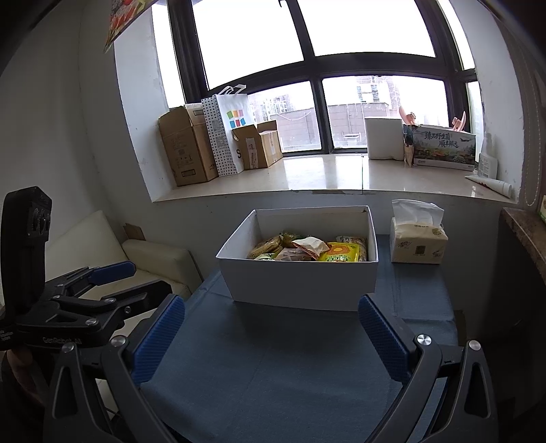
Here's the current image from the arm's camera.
**Question:** Judging by depth only, is the blue-covered table @ 273,368 nearer to the viewer than the white open box @ 300,283? Return a boolean.
**Answer:** True

**Question:** Need the farther of point 200,234 and the tissue box @ 417,239 from the camera.
**Answer:** Point 200,234

**Question:** How far is point 184,75 from where the picture was taken, in centimetres?
**Answer:** 94.2 cm

**Question:** how far is the tissue box @ 417,239 from the blue-covered table @ 273,368 in real life
(Unit: centimetres)
**Answer:** 38.4 cm

**Question:** Which is closer: point 255,229, point 246,291?
**Answer:** Point 246,291

**Question:** How far from the white open box @ 300,283 is point 267,237, in centimetres?
**Answer:** 24.3 cm

